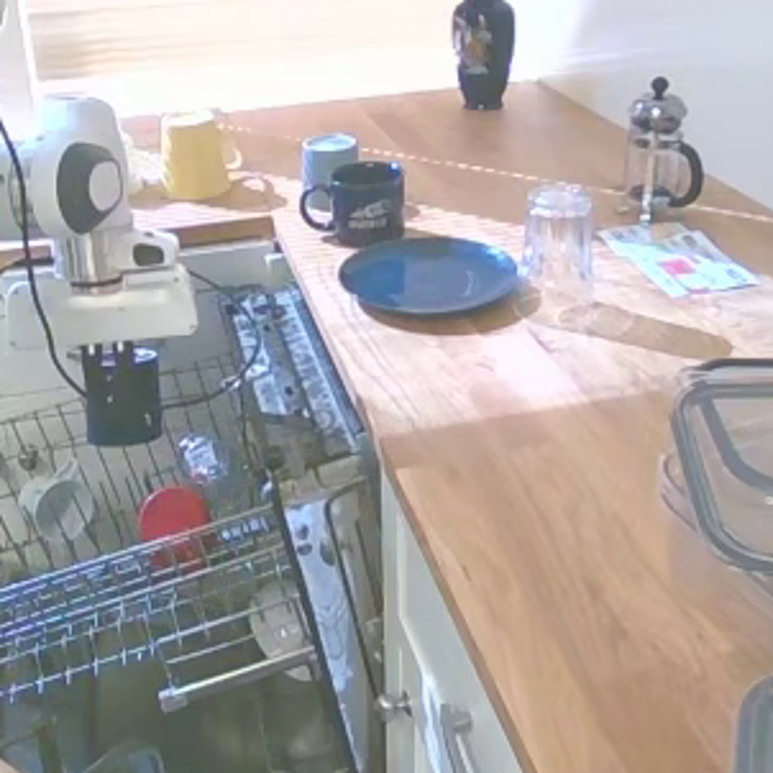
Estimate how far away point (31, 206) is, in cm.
90.7
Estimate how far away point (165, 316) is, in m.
1.05
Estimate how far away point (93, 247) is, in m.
1.01
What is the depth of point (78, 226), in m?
0.93
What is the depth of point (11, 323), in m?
1.05
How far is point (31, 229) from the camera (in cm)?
92.4
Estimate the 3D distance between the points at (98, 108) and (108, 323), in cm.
22.4
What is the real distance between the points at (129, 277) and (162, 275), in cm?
3.4
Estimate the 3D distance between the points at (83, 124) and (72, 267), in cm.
14.7
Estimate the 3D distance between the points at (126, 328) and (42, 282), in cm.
9.8
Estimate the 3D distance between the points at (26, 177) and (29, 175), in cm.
0.3
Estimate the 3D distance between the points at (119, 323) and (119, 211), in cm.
12.0
